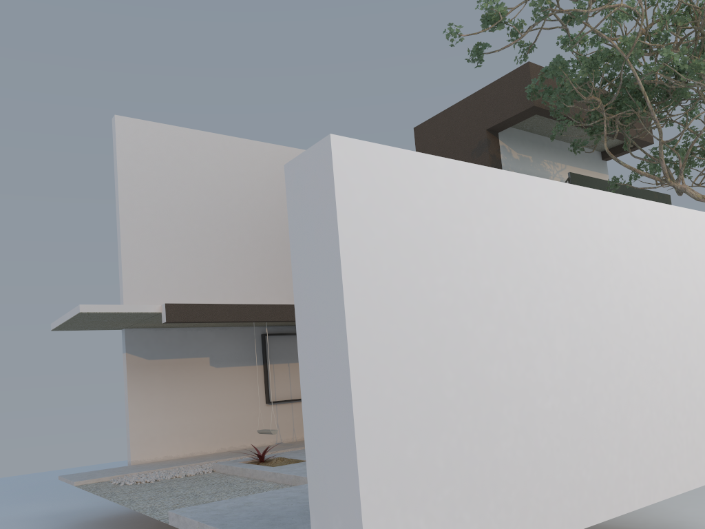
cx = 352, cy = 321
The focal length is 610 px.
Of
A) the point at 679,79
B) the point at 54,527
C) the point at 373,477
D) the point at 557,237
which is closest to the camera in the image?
the point at 373,477

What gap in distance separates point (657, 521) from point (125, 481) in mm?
6359

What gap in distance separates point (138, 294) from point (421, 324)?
777cm

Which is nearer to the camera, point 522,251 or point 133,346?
point 522,251

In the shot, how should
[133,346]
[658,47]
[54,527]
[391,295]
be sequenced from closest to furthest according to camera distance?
[391,295], [658,47], [54,527], [133,346]

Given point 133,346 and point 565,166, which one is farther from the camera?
point 565,166

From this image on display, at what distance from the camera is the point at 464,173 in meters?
3.72

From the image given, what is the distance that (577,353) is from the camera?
4170mm

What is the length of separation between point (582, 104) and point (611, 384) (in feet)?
24.9

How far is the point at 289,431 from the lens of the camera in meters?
11.4

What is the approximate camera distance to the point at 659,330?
4.86m

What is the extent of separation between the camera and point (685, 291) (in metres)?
5.19

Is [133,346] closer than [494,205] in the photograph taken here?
No

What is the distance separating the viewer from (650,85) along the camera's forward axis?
783 cm

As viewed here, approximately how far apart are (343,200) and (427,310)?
770 mm

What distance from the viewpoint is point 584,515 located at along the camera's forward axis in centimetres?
399

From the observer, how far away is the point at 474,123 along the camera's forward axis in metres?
10.5

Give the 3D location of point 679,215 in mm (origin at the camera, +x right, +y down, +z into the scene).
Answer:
(2860, -926, 5310)

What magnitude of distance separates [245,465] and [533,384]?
495cm

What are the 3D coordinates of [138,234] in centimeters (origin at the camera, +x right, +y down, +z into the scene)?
(-358, -146, 1019)

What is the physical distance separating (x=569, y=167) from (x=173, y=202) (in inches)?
291

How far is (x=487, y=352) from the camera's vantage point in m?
3.64

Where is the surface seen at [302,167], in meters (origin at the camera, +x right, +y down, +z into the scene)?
(-0.28, -0.86, 3.37)
